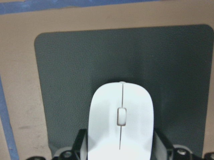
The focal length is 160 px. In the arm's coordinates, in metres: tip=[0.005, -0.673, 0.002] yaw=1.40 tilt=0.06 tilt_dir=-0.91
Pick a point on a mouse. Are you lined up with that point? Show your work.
Mouse: at (120, 116)
Where the gripper would land: (118, 135)
Error right in the picture ≈ 0.001 m
Error up in the picture ≈ 0.030 m
Picture right, in the arm's axes = (cos(yaw), sin(yaw)) = (cos(1.40), sin(1.40)) = (0.170, 0.985)
Picture up, in the arm's axes = (-sin(yaw), cos(yaw)) = (-0.985, 0.170)
Move = error right * picture right + error up * picture up = 0.001 * (0.170, 0.985) + 0.030 * (-0.985, 0.170) = (-0.029, 0.006) m
Goal = tip + move = (0.005, -0.673) + (-0.029, 0.006) = (-0.024, -0.667) m
Distance to move = sqrt((-0.029)^2 + 0.006^2) = 0.030 m
Lined up (within 0.02 m)? 0.030 >= 0.02, so no
